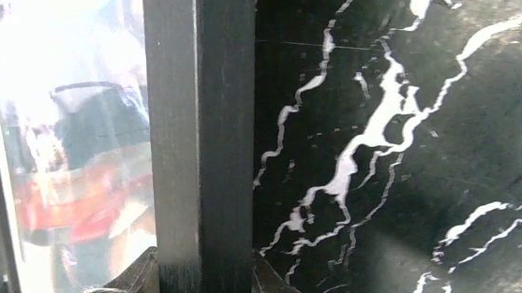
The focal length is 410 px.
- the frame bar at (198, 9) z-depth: 4 inches
